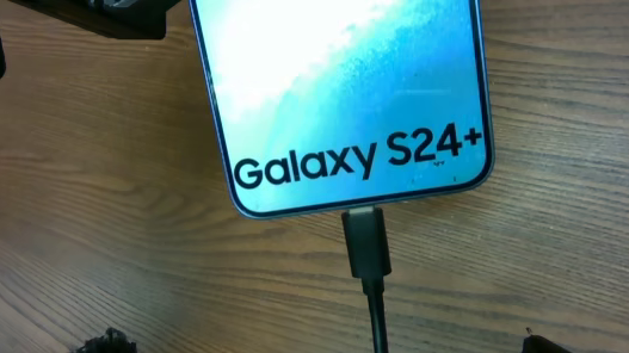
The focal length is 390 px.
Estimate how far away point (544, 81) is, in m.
0.243
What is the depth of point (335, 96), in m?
0.104
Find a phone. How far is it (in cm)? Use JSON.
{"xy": [349, 78], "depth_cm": 10.3}
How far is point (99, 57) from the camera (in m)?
0.429
